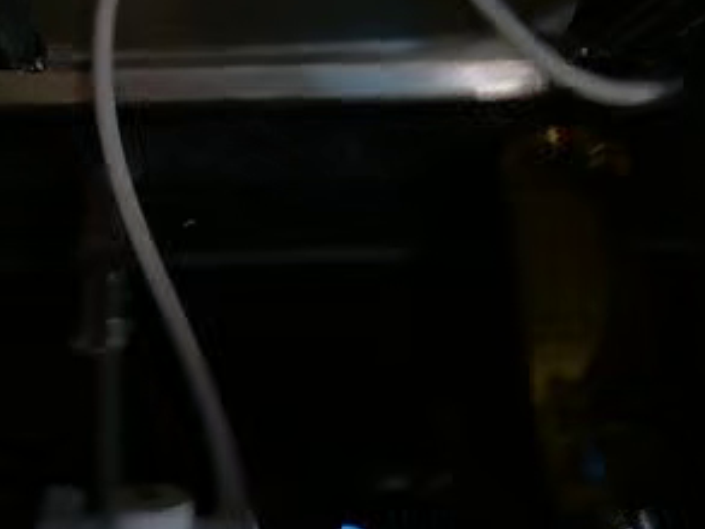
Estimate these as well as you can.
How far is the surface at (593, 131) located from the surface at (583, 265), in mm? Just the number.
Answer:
78
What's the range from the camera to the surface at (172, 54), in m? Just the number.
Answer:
0.500
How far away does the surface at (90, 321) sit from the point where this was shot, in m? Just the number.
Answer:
0.493
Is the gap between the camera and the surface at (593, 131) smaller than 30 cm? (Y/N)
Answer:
N
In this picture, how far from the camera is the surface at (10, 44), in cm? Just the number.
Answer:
9.2
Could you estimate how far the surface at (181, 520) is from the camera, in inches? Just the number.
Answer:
14.0
